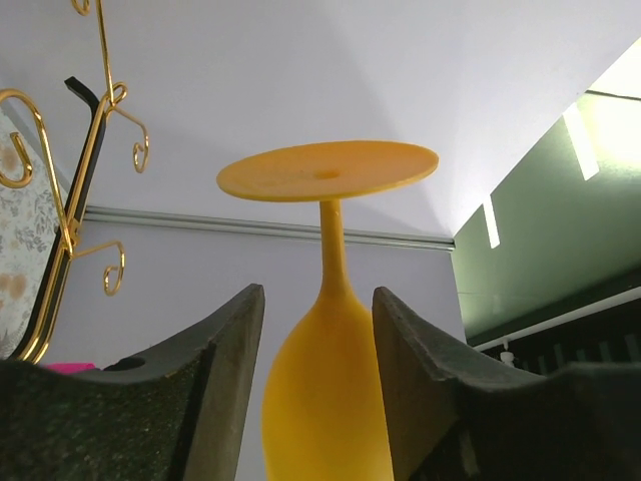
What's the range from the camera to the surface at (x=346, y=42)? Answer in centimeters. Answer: 53.8 cm.
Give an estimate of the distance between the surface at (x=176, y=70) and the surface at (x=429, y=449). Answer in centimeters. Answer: 63.4 cm.
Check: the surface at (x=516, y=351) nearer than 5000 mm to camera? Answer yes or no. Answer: Yes.
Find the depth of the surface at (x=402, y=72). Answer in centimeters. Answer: 58.8 cm.
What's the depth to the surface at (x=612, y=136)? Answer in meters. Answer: 1.010 m.
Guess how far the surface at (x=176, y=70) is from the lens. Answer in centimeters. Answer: 57.7 cm.
